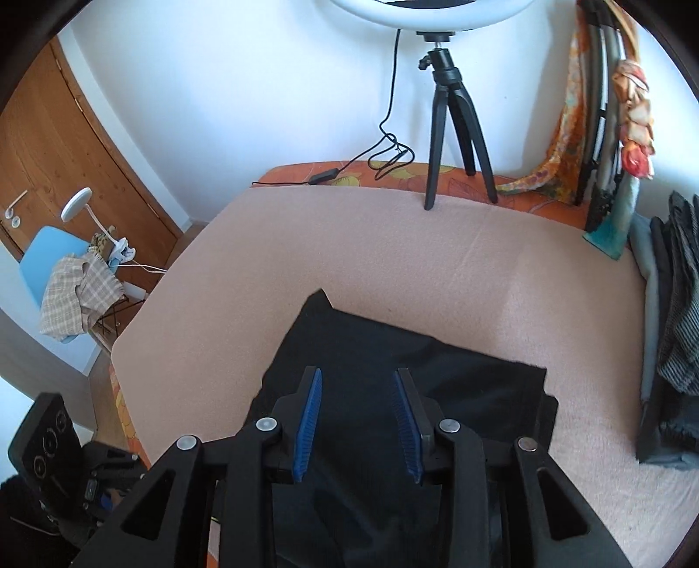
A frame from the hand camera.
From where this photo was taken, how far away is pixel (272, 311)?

0.312 m

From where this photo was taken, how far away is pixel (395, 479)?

0.161 m

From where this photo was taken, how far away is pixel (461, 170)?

0.366 m

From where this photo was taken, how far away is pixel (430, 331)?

0.234 m

